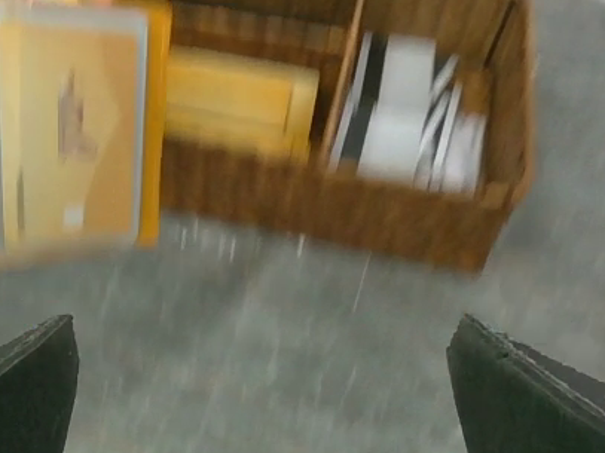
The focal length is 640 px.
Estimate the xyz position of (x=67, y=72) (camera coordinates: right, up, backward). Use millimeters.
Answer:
(-88, 58, -239)

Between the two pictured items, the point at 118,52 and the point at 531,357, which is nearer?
the point at 531,357

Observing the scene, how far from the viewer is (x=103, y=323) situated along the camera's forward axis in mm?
359

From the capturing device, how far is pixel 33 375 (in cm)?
11.5

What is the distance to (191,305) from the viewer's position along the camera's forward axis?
37.0 cm

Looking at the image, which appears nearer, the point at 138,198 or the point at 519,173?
the point at 138,198

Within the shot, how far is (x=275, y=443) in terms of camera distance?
1.086ft

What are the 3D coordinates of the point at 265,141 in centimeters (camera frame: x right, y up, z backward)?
(-2.5, 5.5, -42.6)

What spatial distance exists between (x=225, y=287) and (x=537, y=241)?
20.1 cm

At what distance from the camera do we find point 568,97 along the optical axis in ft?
1.62

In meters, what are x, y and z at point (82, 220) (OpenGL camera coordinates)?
(-0.091, 0.002, -0.260)

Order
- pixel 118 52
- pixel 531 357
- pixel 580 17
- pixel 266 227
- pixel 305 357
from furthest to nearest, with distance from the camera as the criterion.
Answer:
pixel 580 17
pixel 266 227
pixel 305 357
pixel 118 52
pixel 531 357

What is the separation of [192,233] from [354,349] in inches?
4.82

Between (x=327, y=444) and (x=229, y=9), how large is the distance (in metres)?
0.33

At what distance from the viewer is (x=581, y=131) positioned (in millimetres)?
474

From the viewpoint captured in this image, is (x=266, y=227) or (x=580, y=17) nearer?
(x=266, y=227)

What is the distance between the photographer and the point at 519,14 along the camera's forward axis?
0.43 meters

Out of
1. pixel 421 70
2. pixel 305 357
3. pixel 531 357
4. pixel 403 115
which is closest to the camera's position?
pixel 531 357

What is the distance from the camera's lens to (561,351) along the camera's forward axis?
37.5 cm

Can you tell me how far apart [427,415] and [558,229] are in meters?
0.16

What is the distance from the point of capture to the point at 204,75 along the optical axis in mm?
413

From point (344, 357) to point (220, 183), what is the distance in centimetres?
12.0
